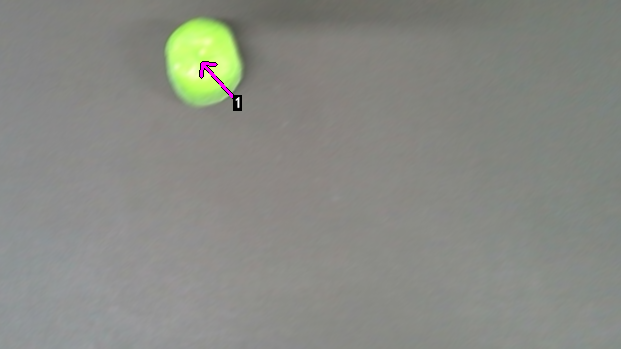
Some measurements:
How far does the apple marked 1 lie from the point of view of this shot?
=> 36.3 cm
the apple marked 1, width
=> 6.0 cm
